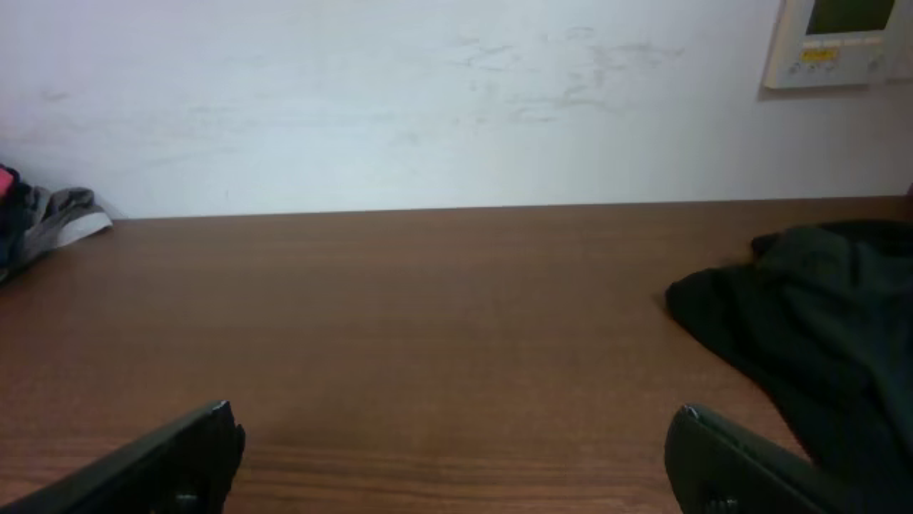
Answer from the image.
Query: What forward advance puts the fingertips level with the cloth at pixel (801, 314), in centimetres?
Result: 23.8 centimetres
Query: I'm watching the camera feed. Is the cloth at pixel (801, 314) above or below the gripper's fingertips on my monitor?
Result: Above
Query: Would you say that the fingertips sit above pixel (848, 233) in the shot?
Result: No
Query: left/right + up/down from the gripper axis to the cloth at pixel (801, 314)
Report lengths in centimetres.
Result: Right: 27.2 centimetres / down: 12.0 centimetres
